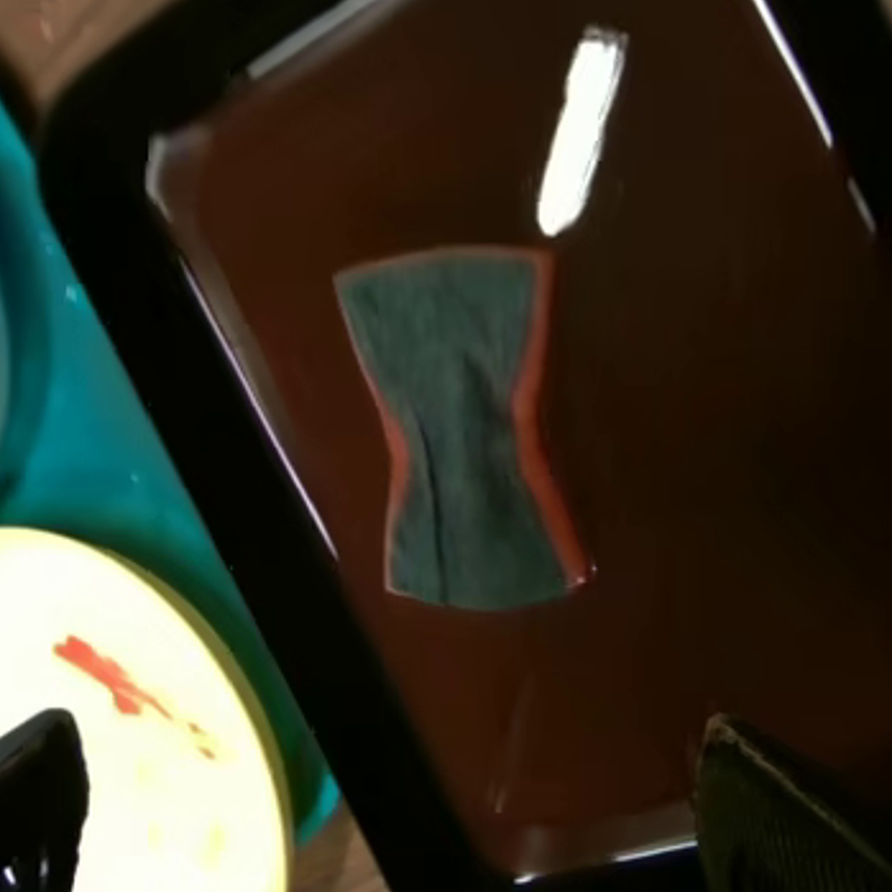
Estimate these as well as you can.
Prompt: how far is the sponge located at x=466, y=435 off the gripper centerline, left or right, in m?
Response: 0.019 m right

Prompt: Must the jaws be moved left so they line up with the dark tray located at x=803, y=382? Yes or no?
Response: no

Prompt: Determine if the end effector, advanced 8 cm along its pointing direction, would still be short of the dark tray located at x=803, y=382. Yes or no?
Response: yes

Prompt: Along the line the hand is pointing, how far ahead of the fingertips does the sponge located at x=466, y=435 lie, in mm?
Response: about 119 mm

